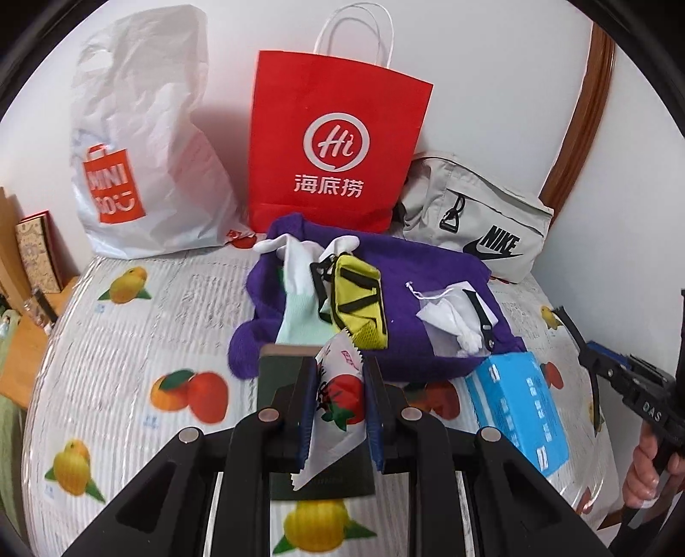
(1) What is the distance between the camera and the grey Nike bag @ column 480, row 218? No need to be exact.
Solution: That's 37 centimeters.
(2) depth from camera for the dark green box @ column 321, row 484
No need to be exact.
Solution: I'd estimate 14 centimeters.
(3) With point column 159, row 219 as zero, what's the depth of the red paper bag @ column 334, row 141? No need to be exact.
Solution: Close to 5 centimeters.
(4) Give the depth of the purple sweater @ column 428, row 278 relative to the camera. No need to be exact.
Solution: It's roughly 39 centimeters from the lens.
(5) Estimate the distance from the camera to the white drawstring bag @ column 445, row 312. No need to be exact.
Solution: That's 32 centimeters.
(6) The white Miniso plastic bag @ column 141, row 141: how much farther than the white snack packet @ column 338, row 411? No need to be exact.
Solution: Around 7 centimeters deeper.
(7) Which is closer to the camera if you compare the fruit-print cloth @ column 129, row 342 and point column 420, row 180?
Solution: the fruit-print cloth @ column 129, row 342
